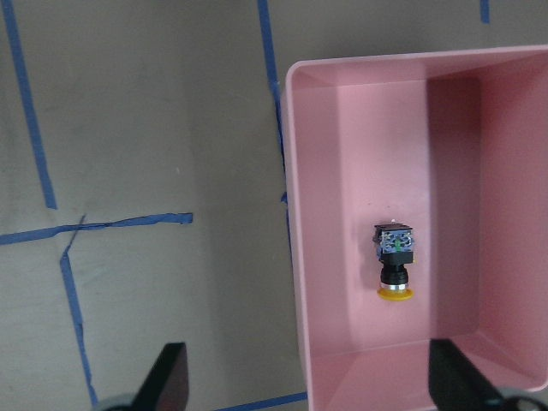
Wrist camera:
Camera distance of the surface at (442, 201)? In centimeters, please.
44.2
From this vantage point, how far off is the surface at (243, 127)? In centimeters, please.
40.5
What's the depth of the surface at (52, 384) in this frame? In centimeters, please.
42.5
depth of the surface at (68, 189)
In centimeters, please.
39.5
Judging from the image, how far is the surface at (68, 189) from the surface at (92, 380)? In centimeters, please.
20.8
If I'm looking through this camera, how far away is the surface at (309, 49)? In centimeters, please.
40.0
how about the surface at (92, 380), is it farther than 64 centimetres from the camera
no
